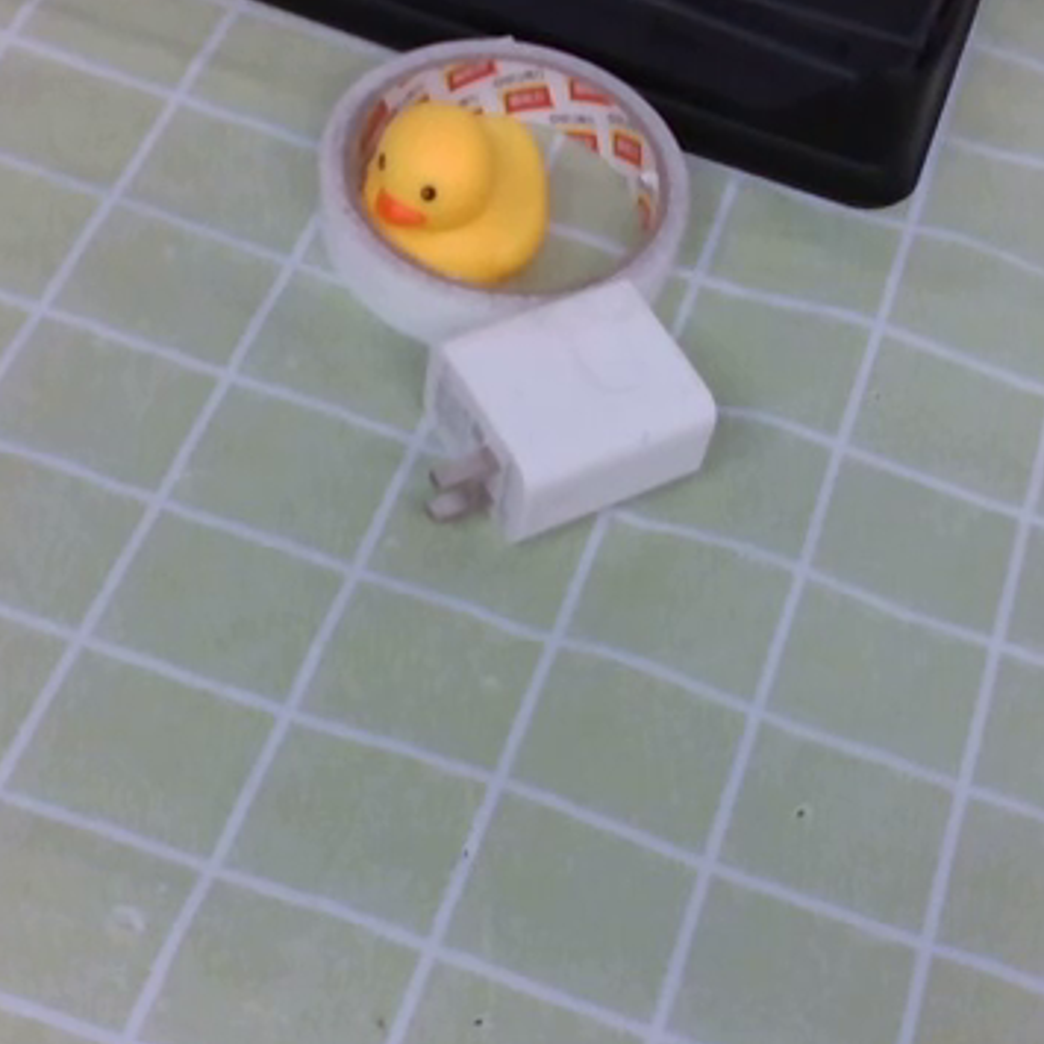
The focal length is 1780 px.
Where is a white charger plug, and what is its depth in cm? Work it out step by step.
Position in the image: (571, 407)
Endpoints: (444, 455), (690, 364)
Span in pixels = sqrt((690 - 444)^2 + (455 - 364)^2) = 262 px
Physical span: about 6.0 cm
Distance = focal length * physical span / span in pixels = 1780 * 6.0 / 262 = 40.8 cm
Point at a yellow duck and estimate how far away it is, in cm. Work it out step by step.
Position in the image: (454, 172)
Endpoints: (366, 172), (546, 212)
Span in pixels = sqrt((546 - 366)^2 + (212 - 172)^2) = 184 px
Physical span: about 4.5 cm
Distance = focal length * physical span / span in pixels = 1780 * 4.5 / 184 = 43.5 cm
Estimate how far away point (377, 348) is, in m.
0.43
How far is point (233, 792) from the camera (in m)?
0.37
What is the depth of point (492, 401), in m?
0.40
